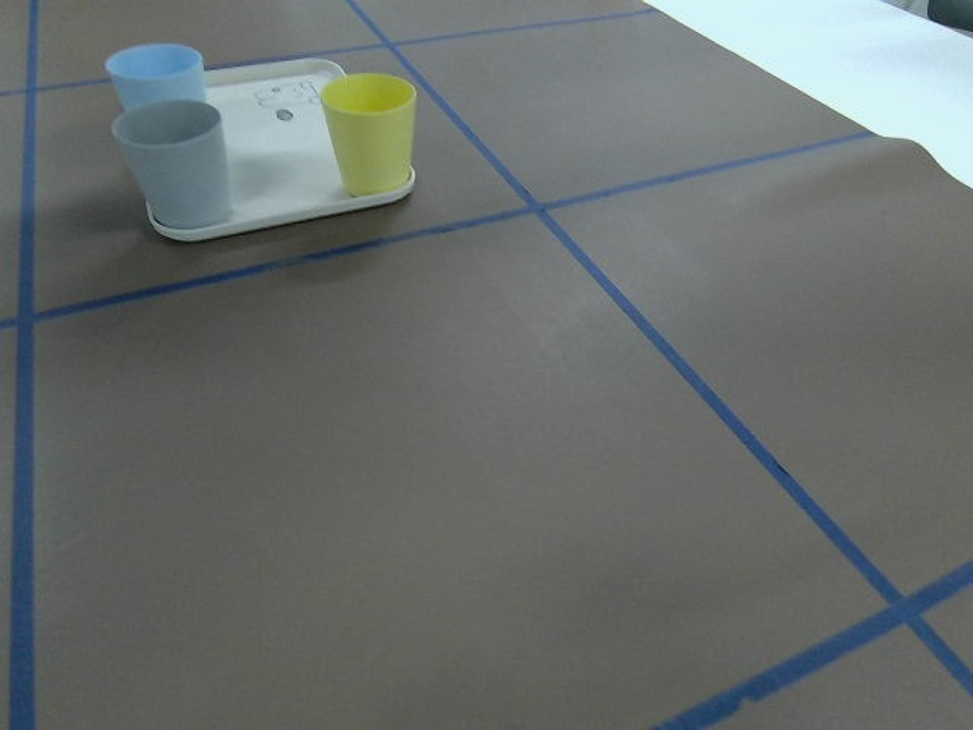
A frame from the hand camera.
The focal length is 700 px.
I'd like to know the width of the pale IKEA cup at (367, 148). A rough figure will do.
Close to 7 cm.
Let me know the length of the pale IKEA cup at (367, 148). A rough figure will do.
That's around 10 cm.
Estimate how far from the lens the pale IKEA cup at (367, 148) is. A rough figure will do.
Close to 56 cm.
